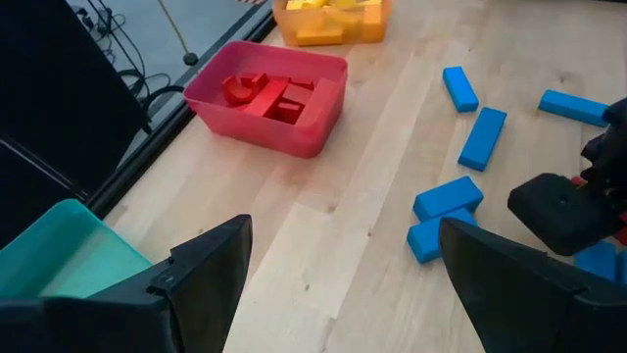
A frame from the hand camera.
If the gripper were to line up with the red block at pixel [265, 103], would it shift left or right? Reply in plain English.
It's left for the red block at pixel [265, 103].
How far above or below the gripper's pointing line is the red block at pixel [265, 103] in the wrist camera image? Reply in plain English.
Looks like 0.008 m up.
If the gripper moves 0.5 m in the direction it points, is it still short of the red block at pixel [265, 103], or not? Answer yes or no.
no
